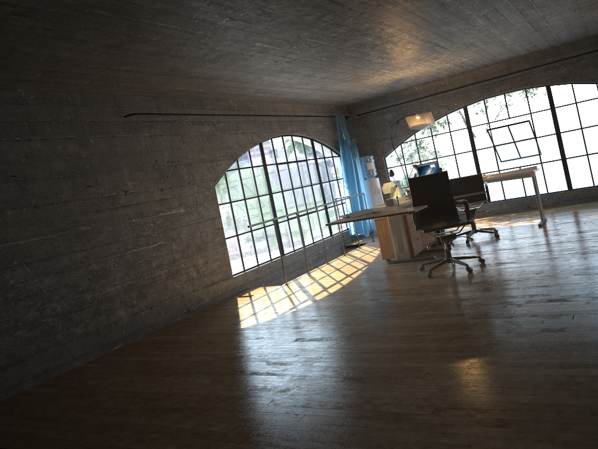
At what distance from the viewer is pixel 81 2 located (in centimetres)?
305

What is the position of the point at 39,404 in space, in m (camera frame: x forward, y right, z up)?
(3.96, -1.89, -1.30)

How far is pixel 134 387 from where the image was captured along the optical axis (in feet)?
12.7

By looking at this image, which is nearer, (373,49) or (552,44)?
(373,49)

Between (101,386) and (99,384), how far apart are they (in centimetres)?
8

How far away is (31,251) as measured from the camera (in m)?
4.56

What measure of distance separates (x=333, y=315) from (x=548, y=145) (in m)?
17.6

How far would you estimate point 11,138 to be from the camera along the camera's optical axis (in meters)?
4.50

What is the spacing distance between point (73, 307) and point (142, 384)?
1353 mm

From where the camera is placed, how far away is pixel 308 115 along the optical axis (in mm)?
8586

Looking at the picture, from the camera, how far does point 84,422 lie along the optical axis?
3.41 m

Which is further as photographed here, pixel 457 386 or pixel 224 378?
pixel 224 378

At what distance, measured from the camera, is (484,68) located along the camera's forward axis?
8.78 meters

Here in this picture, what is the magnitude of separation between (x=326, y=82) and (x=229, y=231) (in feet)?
100

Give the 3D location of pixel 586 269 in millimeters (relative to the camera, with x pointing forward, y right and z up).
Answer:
(4466, 2414, -375)

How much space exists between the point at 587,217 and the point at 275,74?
451 centimetres

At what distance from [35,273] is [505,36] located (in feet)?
19.7

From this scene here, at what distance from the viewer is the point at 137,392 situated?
12.3 feet

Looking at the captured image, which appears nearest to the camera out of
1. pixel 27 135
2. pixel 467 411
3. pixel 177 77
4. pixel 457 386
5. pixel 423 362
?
pixel 467 411

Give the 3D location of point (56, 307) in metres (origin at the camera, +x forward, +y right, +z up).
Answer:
(4.71, -2.13, -0.72)

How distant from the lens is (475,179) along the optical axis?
269 inches

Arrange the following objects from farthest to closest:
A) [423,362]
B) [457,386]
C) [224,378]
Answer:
1. [224,378]
2. [423,362]
3. [457,386]
